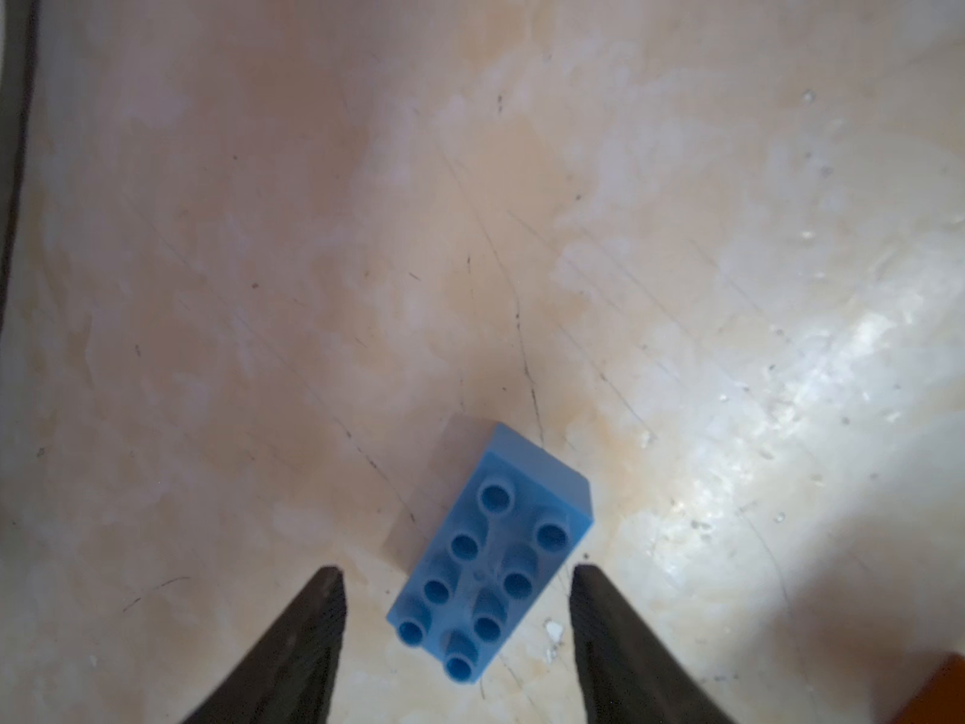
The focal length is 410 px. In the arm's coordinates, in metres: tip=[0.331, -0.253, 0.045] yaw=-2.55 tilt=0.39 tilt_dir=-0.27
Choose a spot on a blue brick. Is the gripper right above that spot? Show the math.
Blue brick: pixel (490, 551)
Spot straight below the gripper: (469, 550)
Gap right in the image ~ 0.005 m
Gap up in the image ~ -0.001 m
Image right, in the arm's axes = (cos(yaw), sin(yaw)) = (cos(-2.55), sin(-2.55)) = (-0.830, -0.558)
Image up, in the arm's axes = (-sin(yaw), cos(yaw)) = (0.558, -0.830)
Move = gap right * image right + gap up * image up = 0.005 * (-0.830, -0.558) + (-0.001) * (0.558, -0.830) = (-0.005, -0.002) m
Target = tip + move = (0.331, -0.253) + (-0.005, -0.002) = (0.326, -0.255) m
Length of the move = sqrt((-0.005)**2 + (-0.002)**2) = 0.005 m
Lined up (within 0.02 m)? 0.005 < 0.02, so yes
